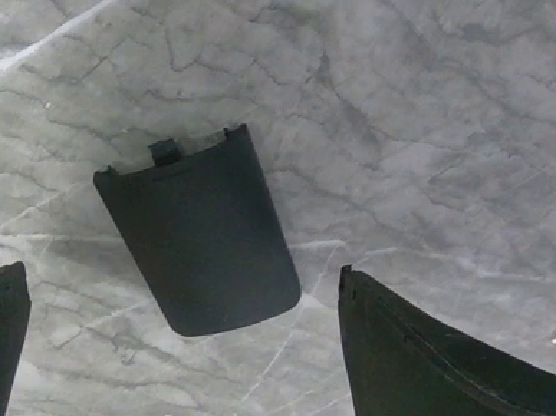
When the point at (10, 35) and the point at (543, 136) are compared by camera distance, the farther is the point at (543, 136).
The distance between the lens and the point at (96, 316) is 17.4 centimetres.
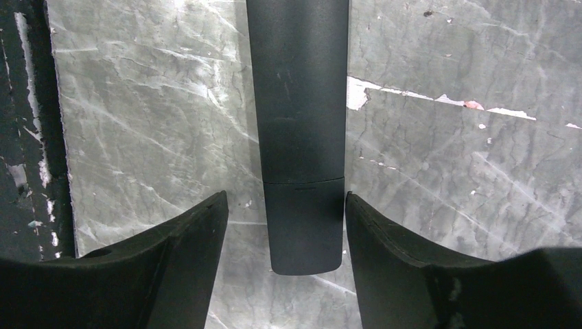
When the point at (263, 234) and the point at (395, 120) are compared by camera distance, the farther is the point at (263, 234).
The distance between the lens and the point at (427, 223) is 16.3 centimetres.
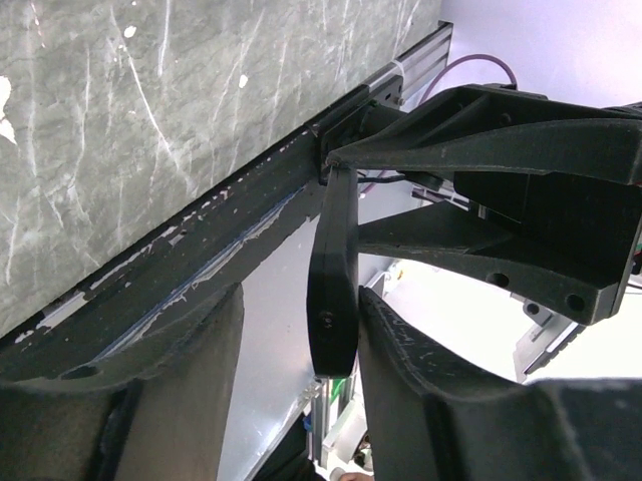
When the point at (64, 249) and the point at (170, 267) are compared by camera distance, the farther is the point at (170, 267).
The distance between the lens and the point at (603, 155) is 15.4 centimetres.
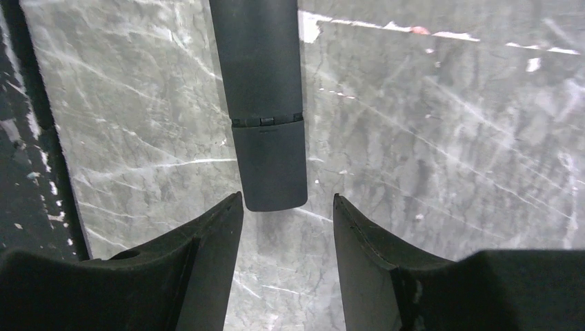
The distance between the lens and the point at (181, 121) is 16.4 centimetres.
